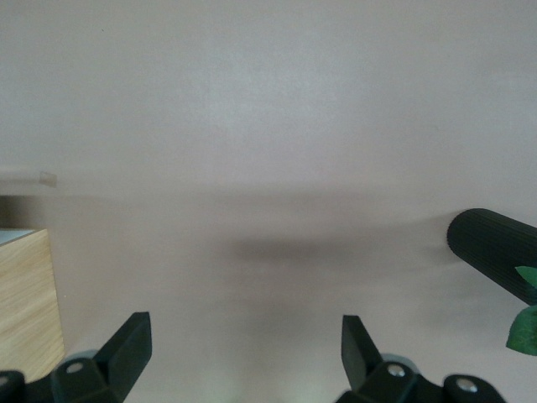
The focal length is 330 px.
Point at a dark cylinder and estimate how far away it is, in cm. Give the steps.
Position in the image: (491, 241)
Edge pixels: (486, 275), (521, 222)
Apparent size = sqrt((521 - 486)^2 + (275 - 222)^2) = 64 px
Physical size: about 8.6 cm
Depth = focal length * physical size / apparent size = 330 * 8.6 / 64 = 44.3 cm
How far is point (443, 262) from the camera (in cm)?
56.7
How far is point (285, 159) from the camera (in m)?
0.536
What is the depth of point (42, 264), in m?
0.559
